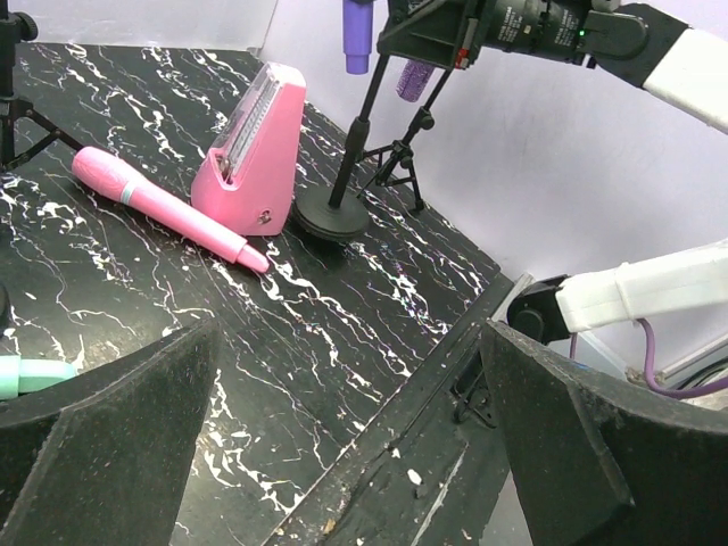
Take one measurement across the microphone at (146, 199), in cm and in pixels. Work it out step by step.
Physical size ≈ 23.2 cm
Edge pixels: (77, 155), (261, 273)
Apparent size = √((261 − 77)² + (273 − 155)²) = 219 px
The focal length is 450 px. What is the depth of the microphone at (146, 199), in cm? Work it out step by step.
Depth = focal length × physical size / apparent size = 450 × 23.2 / 219 = 47.7 cm
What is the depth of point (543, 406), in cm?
10.2
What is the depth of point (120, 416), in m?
0.086
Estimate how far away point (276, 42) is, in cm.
96.0
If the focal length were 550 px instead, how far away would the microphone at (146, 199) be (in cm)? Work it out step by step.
Depth = focal length × physical size / apparent size = 550 × 23.2 / 219 = 58.3 cm
